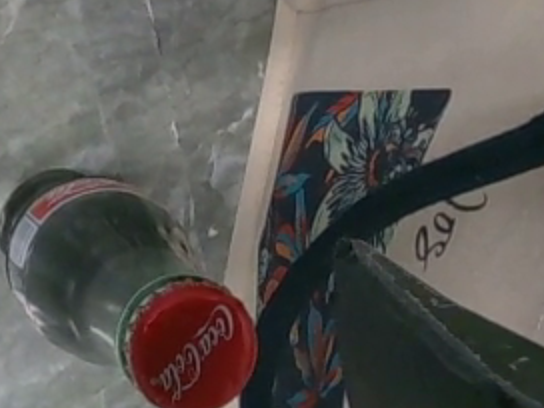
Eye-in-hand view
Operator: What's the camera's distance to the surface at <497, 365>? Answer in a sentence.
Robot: The depth of the surface at <497, 365> is 0.091 metres.
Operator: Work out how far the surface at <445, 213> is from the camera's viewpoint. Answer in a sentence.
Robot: The depth of the surface at <445, 213> is 0.251 metres.
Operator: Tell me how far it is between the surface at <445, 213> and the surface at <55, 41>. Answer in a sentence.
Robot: The Euclidean distance from the surface at <445, 213> to the surface at <55, 41> measures 0.221 metres.
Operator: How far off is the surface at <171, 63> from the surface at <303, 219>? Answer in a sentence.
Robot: Measured in 3D, the distance from the surface at <303, 219> to the surface at <171, 63> is 0.115 metres.
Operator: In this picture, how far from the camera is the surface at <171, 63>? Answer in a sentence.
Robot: The picture puts the surface at <171, 63> at a depth of 0.400 metres.
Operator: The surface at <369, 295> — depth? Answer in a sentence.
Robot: In this image, the depth of the surface at <369, 295> is roughly 0.127 metres.
